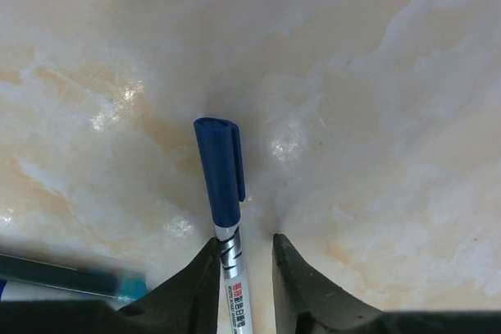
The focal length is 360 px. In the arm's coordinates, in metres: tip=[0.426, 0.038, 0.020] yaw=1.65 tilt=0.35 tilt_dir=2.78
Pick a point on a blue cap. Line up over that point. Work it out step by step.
Blue cap: pixel (227, 213)
Spot straight below the gripper: (247, 237)
Offset right in the image ≈ -0.009 m
Offset up in the image ≈ 0.019 m
Image right, in the arm's axes = (cos(yaw), sin(yaw)) = (cos(1.65), sin(1.65)) = (-0.079, 0.997)
Image up, in the arm's axes = (-sin(yaw), cos(yaw)) = (-0.997, -0.079)
Move = offset right × image right + offset up × image up = -0.009 × (-0.079, 0.997) + 0.019 × (-0.997, -0.079) = (-0.018, -0.010) m
Target = tip + move = (0.426, 0.038) + (-0.018, -0.010) = (0.408, 0.028) m
Length of the move = √((-0.018)² + (-0.010)²) = 0.021 m
Lined up before the move (within 0.02 m)? 0.021 ≥ 0.02, so no
